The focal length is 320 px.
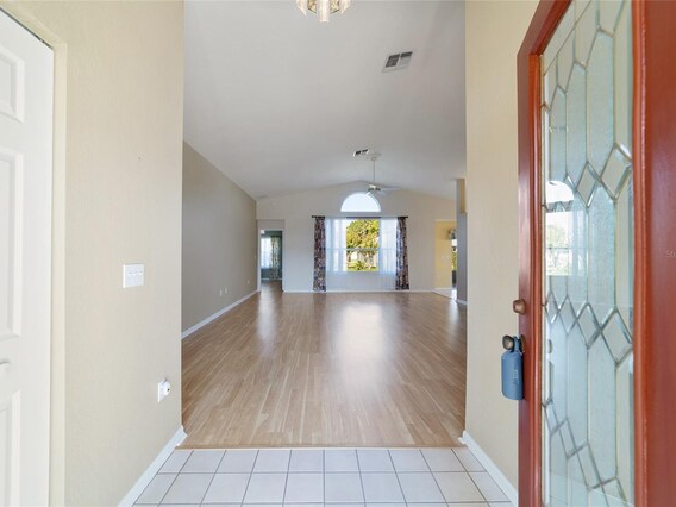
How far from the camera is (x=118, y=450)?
134cm

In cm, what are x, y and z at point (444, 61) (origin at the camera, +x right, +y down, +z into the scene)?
(105, -190, 318)

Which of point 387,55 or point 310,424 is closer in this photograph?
point 310,424

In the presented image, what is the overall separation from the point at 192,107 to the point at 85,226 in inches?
112

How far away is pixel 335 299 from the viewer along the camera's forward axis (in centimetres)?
828

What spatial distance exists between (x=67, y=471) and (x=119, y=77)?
1539mm

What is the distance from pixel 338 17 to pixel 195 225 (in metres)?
3.46

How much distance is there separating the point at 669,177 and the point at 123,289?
173cm

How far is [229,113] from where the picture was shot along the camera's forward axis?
3695 millimetres

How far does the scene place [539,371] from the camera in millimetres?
959

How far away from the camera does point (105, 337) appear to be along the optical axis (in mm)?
1252

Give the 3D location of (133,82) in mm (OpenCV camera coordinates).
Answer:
(-955, -797, 1448)

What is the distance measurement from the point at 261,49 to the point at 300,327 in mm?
3709

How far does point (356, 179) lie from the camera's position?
29.6ft

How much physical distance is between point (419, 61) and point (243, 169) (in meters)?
3.91

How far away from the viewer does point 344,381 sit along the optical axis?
2845 millimetres

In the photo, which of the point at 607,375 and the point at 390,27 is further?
the point at 390,27

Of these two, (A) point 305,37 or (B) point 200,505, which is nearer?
(B) point 200,505

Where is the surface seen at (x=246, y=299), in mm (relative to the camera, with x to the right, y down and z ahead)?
(-2301, 1150, 7891)

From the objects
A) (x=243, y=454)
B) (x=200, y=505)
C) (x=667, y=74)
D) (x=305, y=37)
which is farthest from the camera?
(x=305, y=37)

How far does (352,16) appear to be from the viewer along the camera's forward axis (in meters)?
2.41

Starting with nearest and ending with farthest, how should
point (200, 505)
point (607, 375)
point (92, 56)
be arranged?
point (607, 375) < point (92, 56) < point (200, 505)

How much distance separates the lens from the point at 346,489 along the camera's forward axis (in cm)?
155
